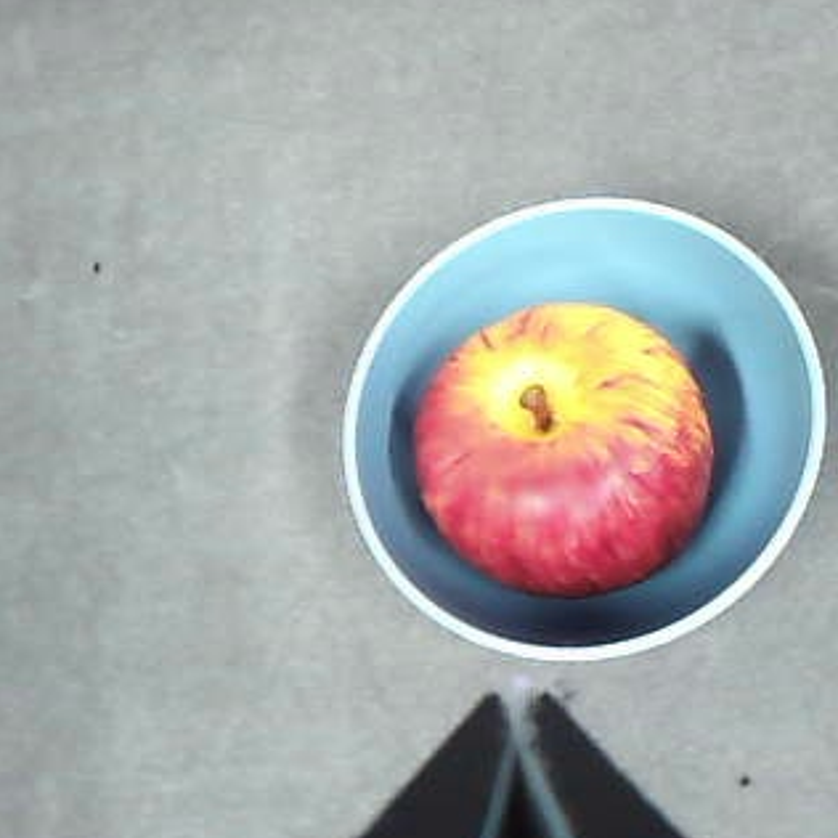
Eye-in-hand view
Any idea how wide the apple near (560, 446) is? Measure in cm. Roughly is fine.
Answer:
7
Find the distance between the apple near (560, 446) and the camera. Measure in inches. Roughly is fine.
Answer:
11
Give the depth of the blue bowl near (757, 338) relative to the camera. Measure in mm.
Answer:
309
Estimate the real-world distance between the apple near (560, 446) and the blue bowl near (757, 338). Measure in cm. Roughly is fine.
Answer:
7
